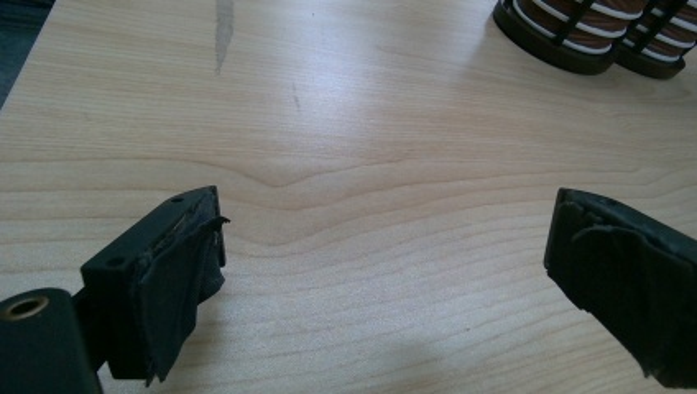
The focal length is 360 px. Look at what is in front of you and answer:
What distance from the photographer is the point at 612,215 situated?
75 millimetres

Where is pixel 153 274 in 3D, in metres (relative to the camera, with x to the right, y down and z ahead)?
(-0.034, 0.014, 0.063)

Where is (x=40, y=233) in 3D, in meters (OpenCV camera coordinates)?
(-0.091, 0.011, 0.105)

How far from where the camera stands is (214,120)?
149 millimetres

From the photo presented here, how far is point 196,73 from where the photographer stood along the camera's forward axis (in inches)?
6.46

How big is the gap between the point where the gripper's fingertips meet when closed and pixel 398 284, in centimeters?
2.7

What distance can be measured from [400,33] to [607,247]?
0.206 metres

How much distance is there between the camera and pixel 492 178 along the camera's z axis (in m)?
0.174

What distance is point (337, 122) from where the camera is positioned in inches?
6.67

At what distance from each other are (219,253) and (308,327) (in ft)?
0.122

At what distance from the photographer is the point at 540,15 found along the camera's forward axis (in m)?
0.268

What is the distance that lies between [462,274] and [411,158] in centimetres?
5.9

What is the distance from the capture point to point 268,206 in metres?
0.132

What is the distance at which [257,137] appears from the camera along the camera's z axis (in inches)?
5.91

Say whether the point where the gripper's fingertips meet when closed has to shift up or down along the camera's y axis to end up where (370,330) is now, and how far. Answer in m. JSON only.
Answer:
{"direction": "down", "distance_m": 0.035}

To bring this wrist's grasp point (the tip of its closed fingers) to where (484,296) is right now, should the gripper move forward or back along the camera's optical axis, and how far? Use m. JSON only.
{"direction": "forward", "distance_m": 0.018}

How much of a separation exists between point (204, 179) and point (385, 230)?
0.070m

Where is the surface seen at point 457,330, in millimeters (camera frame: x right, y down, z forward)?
(37, 45, 121)

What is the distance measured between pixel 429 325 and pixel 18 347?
0.103 meters

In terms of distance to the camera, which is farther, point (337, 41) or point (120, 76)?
point (337, 41)

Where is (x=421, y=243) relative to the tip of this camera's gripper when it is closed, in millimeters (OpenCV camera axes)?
(19, 11, 25)

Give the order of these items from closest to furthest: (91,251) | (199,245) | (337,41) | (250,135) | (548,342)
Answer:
(199,245), (91,251), (548,342), (250,135), (337,41)

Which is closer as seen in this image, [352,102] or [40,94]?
[40,94]

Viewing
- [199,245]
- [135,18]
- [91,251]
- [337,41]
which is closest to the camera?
[199,245]

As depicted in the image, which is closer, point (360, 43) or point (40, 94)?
point (40, 94)

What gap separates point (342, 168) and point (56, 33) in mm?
139

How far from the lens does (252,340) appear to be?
102mm
